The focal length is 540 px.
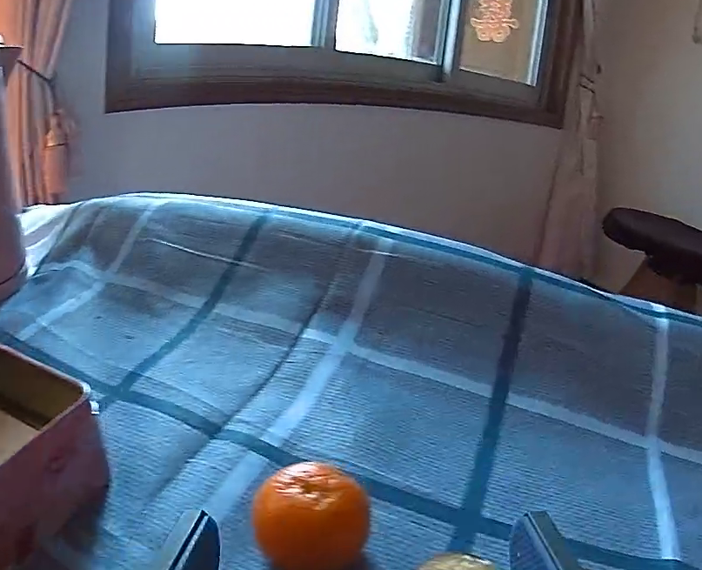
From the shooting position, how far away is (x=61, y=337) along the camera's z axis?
0.333m

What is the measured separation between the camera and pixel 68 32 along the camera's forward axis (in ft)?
2.863

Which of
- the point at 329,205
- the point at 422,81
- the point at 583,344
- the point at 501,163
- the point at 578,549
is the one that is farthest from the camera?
the point at 501,163

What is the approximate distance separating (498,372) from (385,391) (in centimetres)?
7.5

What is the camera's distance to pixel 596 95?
2108 millimetres

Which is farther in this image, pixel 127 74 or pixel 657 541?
pixel 127 74

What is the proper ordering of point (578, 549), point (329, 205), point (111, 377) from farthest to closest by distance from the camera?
point (329, 205)
point (111, 377)
point (578, 549)

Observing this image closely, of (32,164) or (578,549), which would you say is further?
(32,164)

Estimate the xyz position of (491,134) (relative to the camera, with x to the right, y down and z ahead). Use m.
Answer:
(0.522, -0.582, 1.921)

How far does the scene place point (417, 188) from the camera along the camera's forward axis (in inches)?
69.58

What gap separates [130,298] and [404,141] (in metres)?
1.401

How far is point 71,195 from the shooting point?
0.990 metres

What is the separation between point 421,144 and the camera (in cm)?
171.2

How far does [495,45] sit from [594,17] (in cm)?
48.2

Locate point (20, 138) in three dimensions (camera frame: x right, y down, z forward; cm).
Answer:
(-63.5, -31.3, 87.3)

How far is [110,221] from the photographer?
44.7 centimetres

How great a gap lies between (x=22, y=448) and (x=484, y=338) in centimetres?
27.5

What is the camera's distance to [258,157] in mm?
1358

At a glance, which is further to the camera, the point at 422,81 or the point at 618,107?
the point at 618,107

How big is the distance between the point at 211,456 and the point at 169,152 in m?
1.092

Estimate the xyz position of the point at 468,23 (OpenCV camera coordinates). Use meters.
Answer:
(0.409, -0.964, 1.741)

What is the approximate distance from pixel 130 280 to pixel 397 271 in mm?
207

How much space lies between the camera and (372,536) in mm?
210
